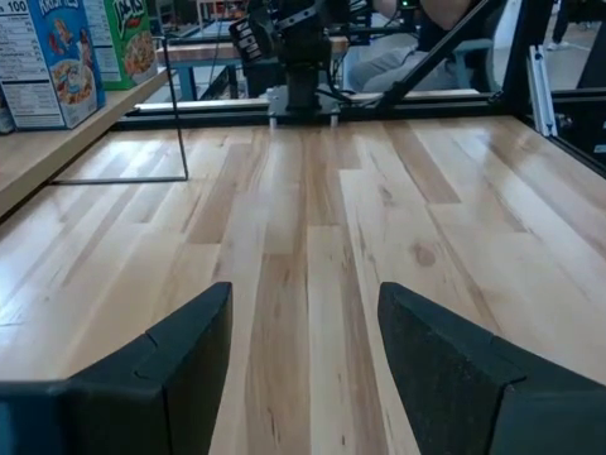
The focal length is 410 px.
Sideways move to line up with the green cereal box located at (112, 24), please. (in millimeters) Answer in JSON. Positive means right. Answer: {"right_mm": -156}
Vertically, in the gripper's view, how far is the green cereal box from the jaws' center line? (in millimeters) Answer in JSON. Count up as positive. Answer: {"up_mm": 105}
